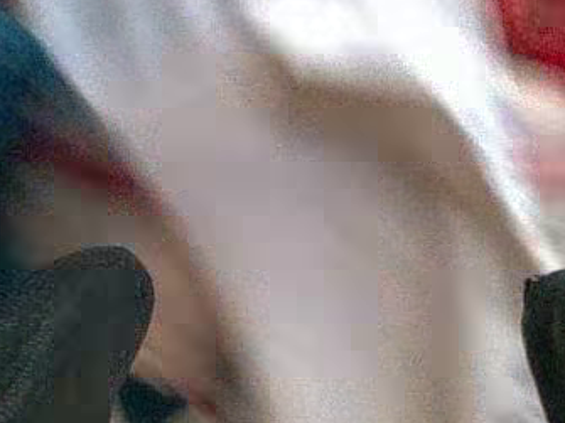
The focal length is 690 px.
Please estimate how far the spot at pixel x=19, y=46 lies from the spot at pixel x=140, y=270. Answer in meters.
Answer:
~0.303 meters
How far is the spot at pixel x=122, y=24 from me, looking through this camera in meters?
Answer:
The depth is 0.573 meters.
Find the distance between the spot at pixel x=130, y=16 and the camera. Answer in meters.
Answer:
It's roughly 0.569 meters from the lens.
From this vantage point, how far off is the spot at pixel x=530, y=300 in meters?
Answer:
About 0.100 meters from the camera.
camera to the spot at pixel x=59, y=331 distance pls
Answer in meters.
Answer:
The camera is 0.071 meters from the spot at pixel x=59, y=331.
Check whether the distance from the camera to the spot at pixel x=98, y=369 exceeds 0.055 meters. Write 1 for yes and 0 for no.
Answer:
1
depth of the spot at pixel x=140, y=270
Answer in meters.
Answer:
Approximately 0.103 meters.
